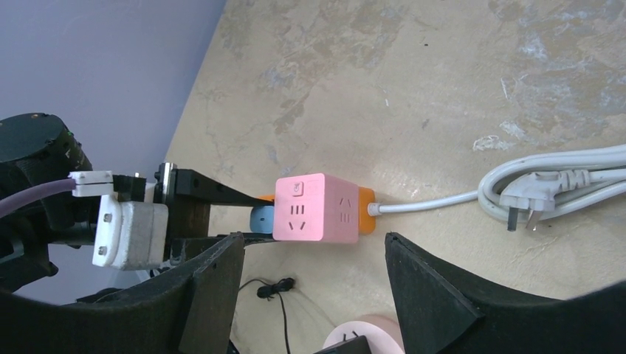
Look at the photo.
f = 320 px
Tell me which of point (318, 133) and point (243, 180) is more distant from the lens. point (243, 180)
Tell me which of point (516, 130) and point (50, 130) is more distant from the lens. point (516, 130)
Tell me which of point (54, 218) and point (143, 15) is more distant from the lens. point (143, 15)
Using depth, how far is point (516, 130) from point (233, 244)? 0.260 metres
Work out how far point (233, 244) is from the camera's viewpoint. 0.124 metres
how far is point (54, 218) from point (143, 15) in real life 0.442 metres
